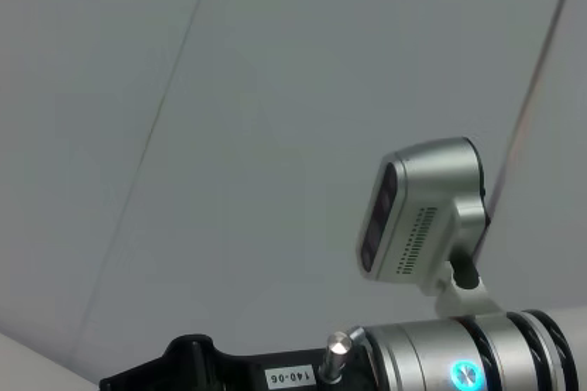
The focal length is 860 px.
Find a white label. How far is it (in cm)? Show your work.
Position in the image: (295, 376)
Edge pixels: (266, 379), (314, 374)
Size in the image = sqrt((314 - 266)^2 + (379 - 374)^2) = 48 px
Real size ≈ 2.2 cm
Distance = focal length * real size / size in the image = 860 * 2.2 / 48 = 39.4 cm
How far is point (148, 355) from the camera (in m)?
0.945
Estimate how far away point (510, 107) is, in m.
0.806
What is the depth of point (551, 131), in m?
0.783
